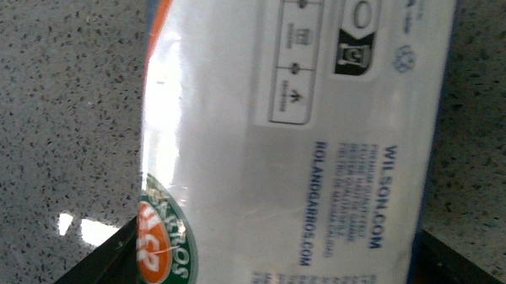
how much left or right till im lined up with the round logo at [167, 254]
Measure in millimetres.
23 left
